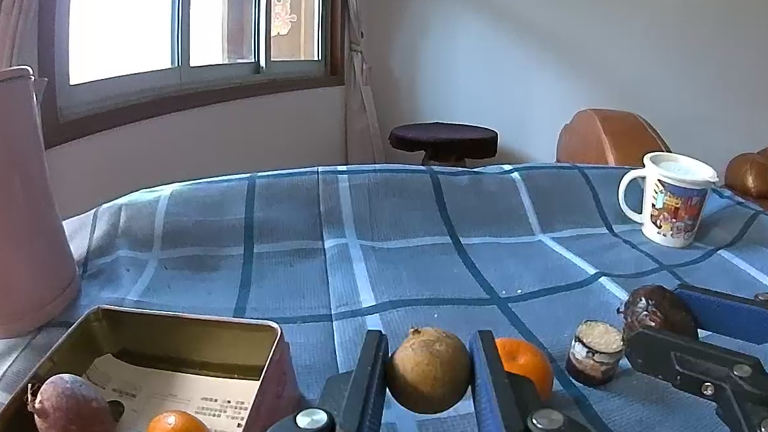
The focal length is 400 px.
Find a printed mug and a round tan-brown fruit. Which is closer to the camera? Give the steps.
Printed mug: pixel (679, 181), depth ≈ 38.2 cm
Round tan-brown fruit: pixel (429, 370), depth ≈ 10.1 cm
Depths: 10.1 < 38.2
Closer to the camera: round tan-brown fruit
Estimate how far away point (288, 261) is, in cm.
35.3
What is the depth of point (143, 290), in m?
0.289
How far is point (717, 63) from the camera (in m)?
1.881
